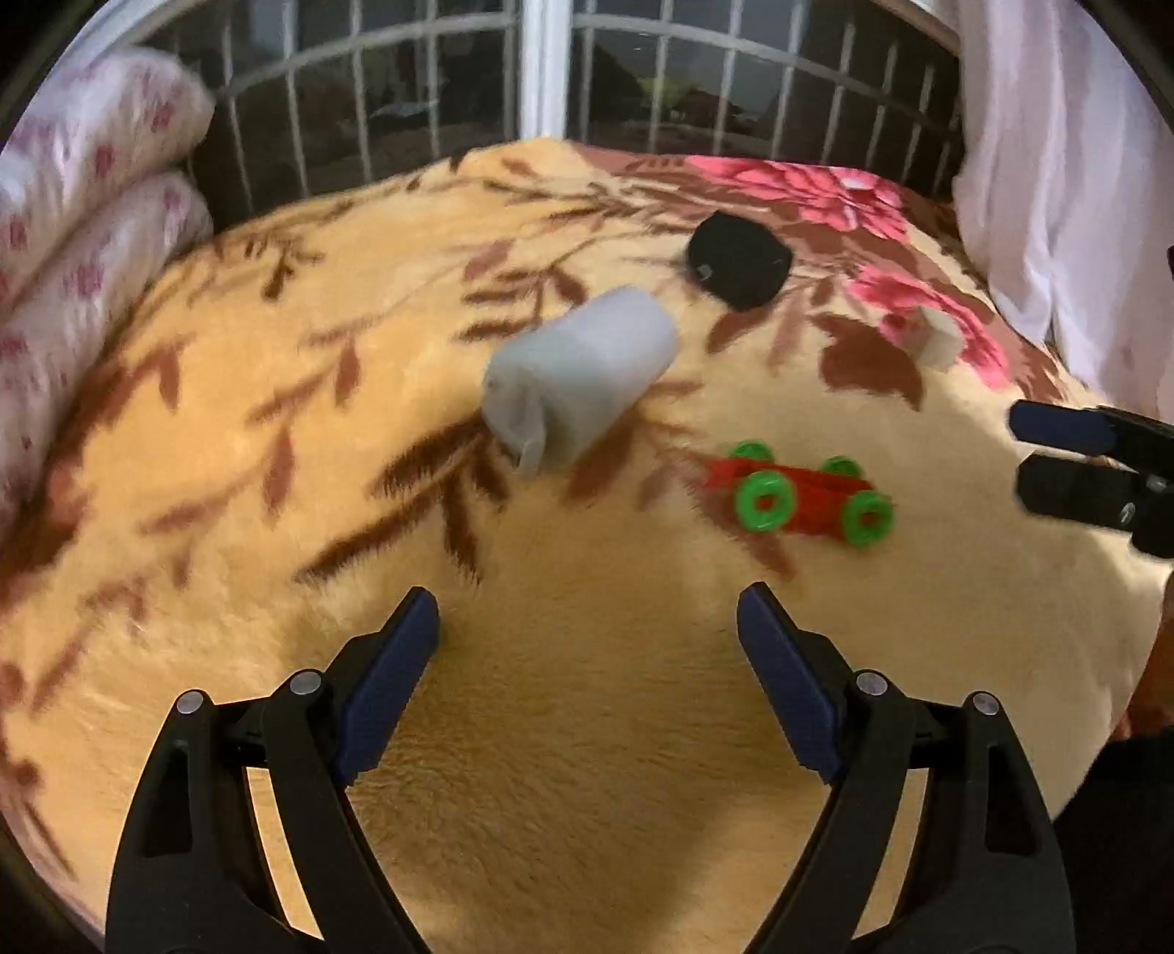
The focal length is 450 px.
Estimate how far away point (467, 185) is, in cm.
37.7
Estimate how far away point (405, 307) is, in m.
0.231
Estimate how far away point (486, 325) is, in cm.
22.4
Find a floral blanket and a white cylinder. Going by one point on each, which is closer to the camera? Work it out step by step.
Floral blanket: at (279, 452), depth ≈ 16.8 cm
White cylinder: at (564, 379), depth ≈ 14.5 cm
Compare the depths: 14.5 < 16.8
Closer to the camera: white cylinder
